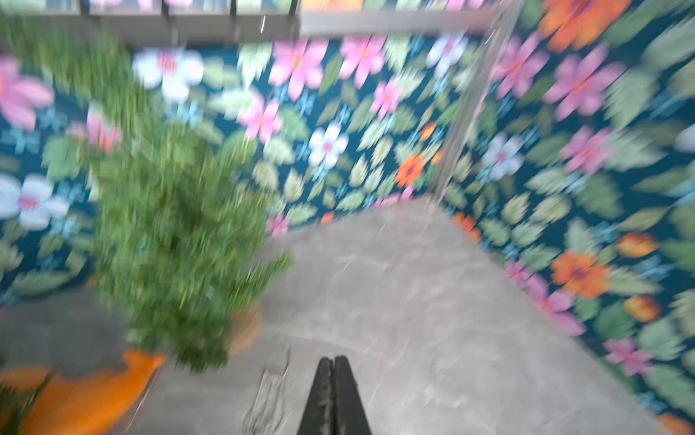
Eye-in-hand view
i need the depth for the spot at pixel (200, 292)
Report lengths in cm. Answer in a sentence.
Seen from the camera, the spot at pixel (200, 292) lies at a depth of 25.0 centimetres.

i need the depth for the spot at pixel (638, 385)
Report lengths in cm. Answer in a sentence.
Seen from the camera, the spot at pixel (638, 385) lies at a depth of 47.8 centimetres.

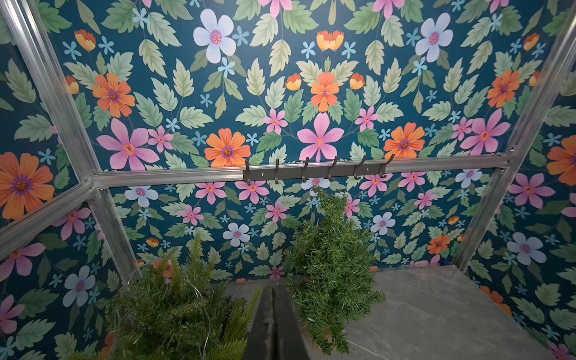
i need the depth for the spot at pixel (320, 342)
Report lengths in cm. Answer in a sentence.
Seen from the camera, the spot at pixel (320, 342) lies at a depth of 6.2 centimetres.

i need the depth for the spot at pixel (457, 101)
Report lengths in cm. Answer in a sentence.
Seen from the camera, the spot at pixel (457, 101) lies at a depth of 53.3 centimetres.

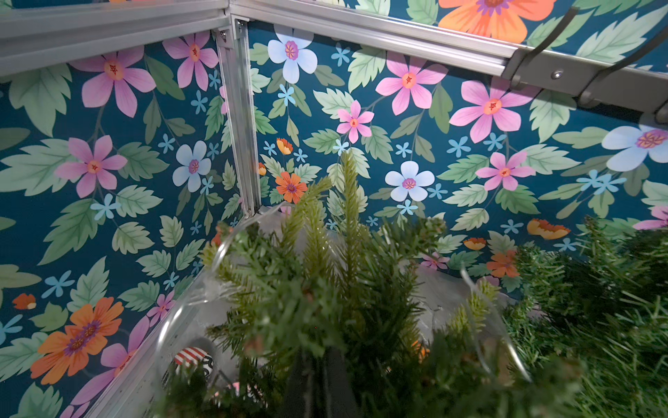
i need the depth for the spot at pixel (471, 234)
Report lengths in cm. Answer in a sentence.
Seen from the camera, the spot at pixel (471, 234) lies at a depth of 47.4 centimetres.

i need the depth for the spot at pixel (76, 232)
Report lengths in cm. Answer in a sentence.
Seen from the camera, the spot at pixel (76, 232) lies at a depth of 27.6 centimetres.

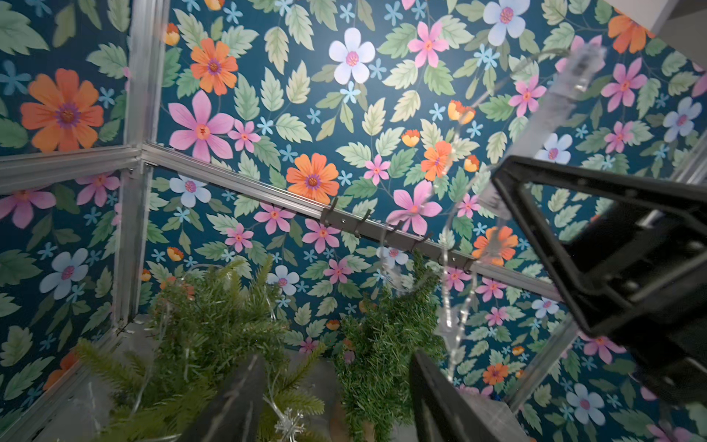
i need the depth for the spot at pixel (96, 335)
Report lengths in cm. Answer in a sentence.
Seen from the camera, the spot at pixel (96, 335) lies at a depth of 55.7 centimetres.

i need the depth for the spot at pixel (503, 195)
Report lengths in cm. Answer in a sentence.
Seen from the camera, the spot at pixel (503, 195) lies at a depth of 12.7 centimetres.

